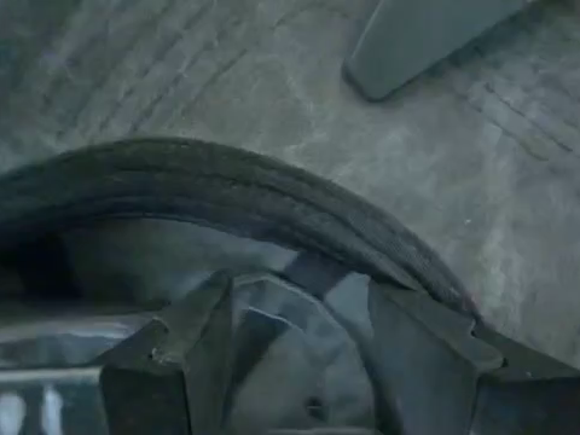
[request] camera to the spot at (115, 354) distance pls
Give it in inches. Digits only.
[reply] 2.3
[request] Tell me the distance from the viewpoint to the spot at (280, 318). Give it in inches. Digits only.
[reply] 4.5
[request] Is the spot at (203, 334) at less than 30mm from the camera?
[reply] No
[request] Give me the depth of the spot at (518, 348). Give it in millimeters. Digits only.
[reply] 68
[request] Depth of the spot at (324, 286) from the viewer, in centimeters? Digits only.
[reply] 11.4
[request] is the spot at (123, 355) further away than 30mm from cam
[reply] Yes
